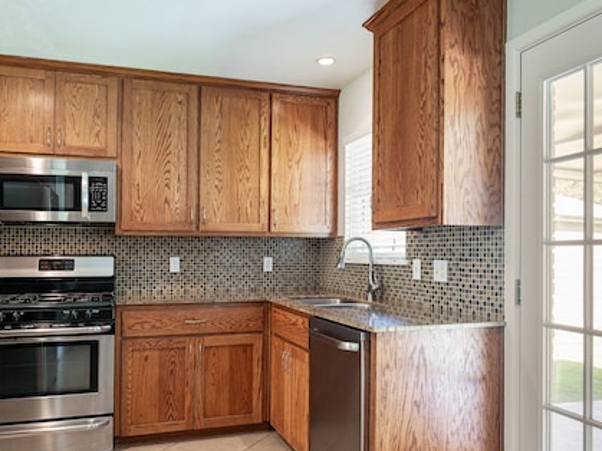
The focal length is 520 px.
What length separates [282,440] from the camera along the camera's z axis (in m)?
3.30

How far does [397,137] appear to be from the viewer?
253 centimetres

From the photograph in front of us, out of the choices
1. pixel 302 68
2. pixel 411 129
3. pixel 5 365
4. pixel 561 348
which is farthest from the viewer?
pixel 302 68

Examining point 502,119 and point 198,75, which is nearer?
point 502,119

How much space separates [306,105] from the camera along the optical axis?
3848mm

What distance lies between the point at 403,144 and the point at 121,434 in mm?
2417

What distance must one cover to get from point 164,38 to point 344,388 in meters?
2.11

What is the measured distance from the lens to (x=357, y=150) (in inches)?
143

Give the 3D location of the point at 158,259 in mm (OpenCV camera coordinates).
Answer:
(-1033, 248, 3727)

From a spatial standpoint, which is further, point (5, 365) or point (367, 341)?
point (5, 365)

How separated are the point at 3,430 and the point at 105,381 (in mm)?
594

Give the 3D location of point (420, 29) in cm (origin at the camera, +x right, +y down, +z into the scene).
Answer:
(53, -86, 235)

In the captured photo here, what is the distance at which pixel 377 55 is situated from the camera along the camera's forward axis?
2.74 metres

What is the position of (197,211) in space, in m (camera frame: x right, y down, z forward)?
(-0.71, -0.09, 3.53)

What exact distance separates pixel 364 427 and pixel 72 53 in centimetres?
268

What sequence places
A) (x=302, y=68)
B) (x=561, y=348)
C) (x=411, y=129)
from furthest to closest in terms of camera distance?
(x=302, y=68) → (x=411, y=129) → (x=561, y=348)

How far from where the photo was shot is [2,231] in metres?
3.42

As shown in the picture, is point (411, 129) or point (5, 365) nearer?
point (411, 129)

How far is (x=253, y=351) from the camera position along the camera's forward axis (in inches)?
136

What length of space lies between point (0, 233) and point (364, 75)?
2.64 m

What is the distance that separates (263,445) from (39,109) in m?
2.53

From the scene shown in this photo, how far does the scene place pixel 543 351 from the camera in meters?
2.02

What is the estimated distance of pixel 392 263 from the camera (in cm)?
312
